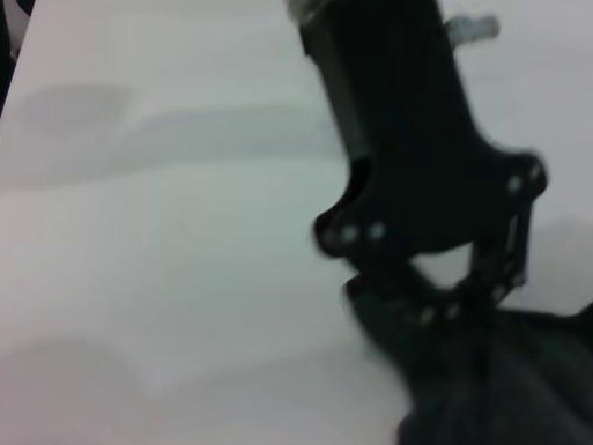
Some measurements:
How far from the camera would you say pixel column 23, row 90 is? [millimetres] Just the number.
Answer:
508
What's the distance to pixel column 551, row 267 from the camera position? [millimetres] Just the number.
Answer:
340
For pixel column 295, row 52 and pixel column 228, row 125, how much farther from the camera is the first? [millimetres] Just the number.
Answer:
69
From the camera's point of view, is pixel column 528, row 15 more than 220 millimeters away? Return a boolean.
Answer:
true
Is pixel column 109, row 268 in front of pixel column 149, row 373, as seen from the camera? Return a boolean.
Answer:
false
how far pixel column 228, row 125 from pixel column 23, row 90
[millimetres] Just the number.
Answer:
158
